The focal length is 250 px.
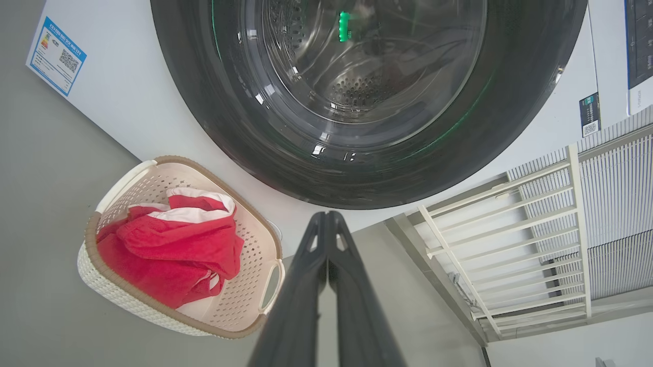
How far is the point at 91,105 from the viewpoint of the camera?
1.311 feet

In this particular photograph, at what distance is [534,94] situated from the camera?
280 mm

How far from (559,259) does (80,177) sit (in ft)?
7.316

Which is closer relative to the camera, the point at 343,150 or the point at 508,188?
the point at 343,150

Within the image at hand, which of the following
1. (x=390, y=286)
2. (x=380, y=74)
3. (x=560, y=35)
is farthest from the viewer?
(x=390, y=286)

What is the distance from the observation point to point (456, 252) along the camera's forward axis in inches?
66.29

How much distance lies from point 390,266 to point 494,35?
4.056ft

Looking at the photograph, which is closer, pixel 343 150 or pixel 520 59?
pixel 520 59

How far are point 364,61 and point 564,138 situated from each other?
0.321m

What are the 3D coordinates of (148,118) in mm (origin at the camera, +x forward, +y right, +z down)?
(404, -299, -99)

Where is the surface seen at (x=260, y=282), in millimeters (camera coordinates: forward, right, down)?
(464, -125, 199)

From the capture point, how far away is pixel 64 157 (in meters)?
0.380

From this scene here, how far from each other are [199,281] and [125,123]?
300 millimetres

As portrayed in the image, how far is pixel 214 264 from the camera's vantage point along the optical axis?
391mm

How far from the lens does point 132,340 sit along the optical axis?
35.4cm

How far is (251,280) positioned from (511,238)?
170.8 centimetres

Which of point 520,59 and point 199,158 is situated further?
point 199,158

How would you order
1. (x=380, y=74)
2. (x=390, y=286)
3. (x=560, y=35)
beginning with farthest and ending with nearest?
1. (x=390, y=286)
2. (x=380, y=74)
3. (x=560, y=35)

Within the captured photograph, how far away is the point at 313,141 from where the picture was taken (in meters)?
0.403

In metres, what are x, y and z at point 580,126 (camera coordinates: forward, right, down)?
(0.343, 0.370, -0.075)

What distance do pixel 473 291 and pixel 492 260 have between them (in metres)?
0.282

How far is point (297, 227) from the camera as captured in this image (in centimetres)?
52.6

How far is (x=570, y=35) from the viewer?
240 mm
